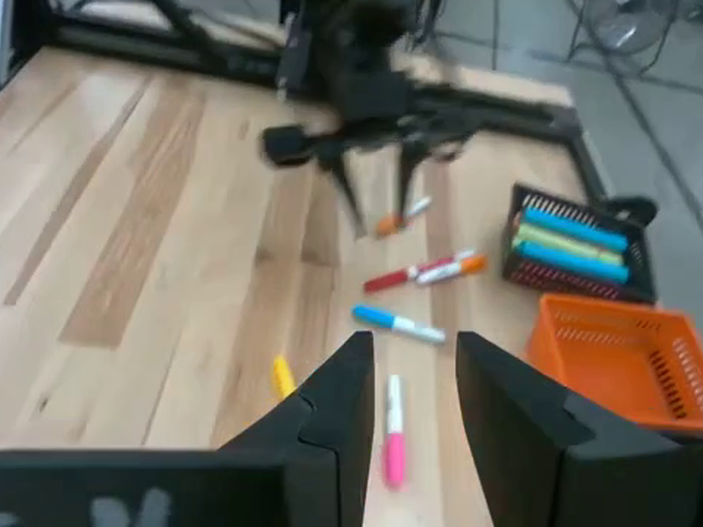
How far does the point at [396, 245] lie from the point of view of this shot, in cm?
I'd estimate 50.4 centimeters.

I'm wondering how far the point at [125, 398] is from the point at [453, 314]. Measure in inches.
Around 11.4 inches, point to point.

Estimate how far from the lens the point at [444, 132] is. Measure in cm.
The depth is 41.0 centimeters.

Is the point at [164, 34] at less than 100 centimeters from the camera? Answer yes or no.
Yes

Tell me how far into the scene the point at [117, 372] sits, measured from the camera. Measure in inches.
Depth: 14.5 inches.

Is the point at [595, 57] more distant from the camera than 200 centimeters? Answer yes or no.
Yes

